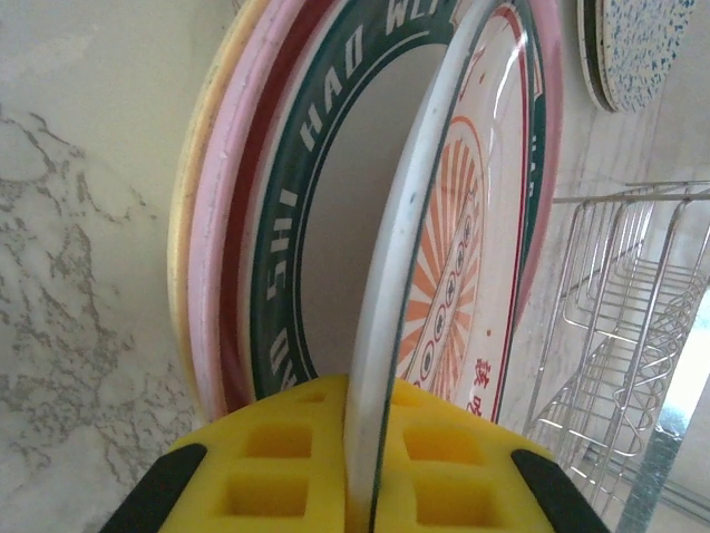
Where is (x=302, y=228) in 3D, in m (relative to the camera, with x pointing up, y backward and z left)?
(0.009, -0.105, 0.013)

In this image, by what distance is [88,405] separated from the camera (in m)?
0.11

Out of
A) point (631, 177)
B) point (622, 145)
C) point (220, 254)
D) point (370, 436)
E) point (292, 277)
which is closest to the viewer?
point (370, 436)

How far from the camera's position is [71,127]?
0.286ft

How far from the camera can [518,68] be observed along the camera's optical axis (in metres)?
0.16

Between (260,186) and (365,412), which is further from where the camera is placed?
(260,186)

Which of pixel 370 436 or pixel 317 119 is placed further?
pixel 317 119

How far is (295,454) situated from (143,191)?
69 mm

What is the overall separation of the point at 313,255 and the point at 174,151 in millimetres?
42

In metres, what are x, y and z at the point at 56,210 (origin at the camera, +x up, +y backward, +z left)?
(0.012, -0.089, 0.062)

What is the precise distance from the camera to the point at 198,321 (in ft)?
0.28

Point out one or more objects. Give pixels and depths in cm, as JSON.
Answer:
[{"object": "pink plate", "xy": [227, 222], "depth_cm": 8.3}, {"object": "green-banded plate", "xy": [278, 255], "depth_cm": 9.7}]

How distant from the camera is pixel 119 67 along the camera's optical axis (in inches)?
3.56

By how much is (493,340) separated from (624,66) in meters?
0.23

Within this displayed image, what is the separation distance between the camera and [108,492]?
116 millimetres

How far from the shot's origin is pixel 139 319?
10.9cm

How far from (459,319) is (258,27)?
0.13m

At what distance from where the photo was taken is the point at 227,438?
6.6cm
